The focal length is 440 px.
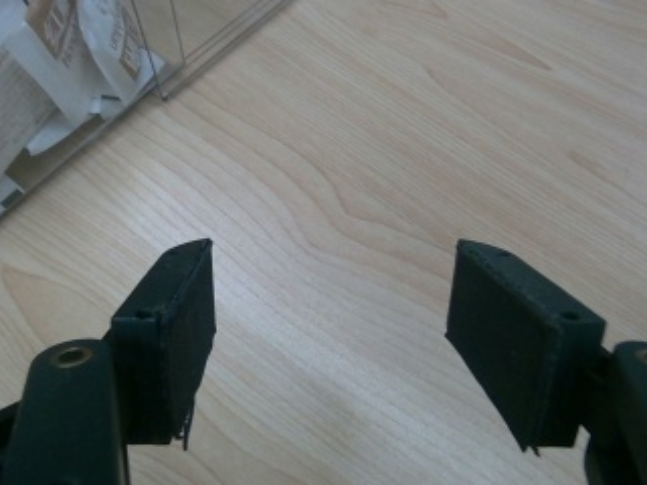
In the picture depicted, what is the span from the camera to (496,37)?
281 millimetres

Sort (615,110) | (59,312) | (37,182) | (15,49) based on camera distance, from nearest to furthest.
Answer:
(15,49) < (59,312) < (37,182) < (615,110)

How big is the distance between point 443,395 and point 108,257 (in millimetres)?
157

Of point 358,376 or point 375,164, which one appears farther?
point 375,164

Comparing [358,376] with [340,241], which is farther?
[340,241]

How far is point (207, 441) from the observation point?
0.542 feet

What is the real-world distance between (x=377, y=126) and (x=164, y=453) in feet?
0.609

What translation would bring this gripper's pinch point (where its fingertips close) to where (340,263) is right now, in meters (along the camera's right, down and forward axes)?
(0.006, 0.003, 0.089)

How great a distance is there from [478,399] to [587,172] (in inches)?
5.41

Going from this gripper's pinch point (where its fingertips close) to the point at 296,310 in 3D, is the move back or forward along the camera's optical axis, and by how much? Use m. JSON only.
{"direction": "forward", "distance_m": 0.078}

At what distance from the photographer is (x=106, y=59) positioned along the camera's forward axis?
0.195 meters

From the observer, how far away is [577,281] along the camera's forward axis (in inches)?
8.25

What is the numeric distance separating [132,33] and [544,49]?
24.3 centimetres

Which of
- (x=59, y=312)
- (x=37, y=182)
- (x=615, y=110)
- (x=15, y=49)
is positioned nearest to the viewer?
(x=15, y=49)

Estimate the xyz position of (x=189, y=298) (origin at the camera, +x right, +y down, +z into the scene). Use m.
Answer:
(-0.025, 0.010, 0.080)

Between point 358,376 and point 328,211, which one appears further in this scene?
point 328,211

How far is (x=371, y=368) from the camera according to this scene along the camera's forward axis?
183mm

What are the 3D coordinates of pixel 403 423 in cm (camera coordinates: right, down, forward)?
(3.1, 7.1, 17.5)

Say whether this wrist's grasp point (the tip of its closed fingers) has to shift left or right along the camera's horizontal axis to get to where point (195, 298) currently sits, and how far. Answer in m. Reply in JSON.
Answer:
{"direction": "left", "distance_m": 0.026}

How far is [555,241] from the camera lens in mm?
218

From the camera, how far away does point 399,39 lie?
272mm

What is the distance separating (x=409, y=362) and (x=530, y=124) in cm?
15.4

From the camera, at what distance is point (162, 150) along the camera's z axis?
0.221 meters

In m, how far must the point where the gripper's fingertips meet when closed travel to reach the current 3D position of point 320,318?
0.082

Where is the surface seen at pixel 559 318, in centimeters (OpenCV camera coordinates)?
(3.7, 1.2, 7.2)

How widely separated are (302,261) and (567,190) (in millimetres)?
142

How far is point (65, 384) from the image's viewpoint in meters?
0.059
